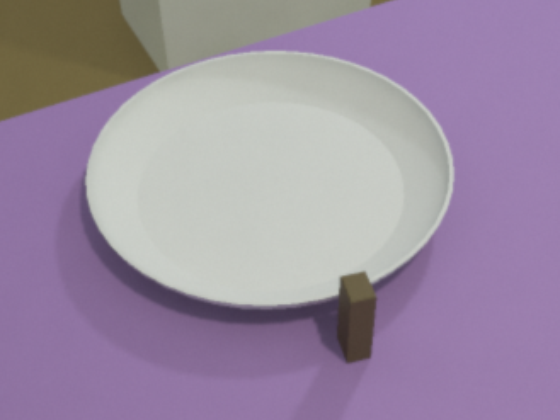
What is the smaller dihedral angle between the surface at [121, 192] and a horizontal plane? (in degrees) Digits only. 32
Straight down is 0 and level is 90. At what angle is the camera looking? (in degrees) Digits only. 44
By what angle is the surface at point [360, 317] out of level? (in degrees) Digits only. 90
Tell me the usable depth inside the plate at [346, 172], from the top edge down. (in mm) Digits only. 26
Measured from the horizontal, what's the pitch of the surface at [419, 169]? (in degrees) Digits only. 33
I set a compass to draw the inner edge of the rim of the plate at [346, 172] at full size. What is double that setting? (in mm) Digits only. 242
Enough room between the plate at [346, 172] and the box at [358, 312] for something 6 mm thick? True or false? true
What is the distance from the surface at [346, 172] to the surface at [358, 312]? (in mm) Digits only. 165
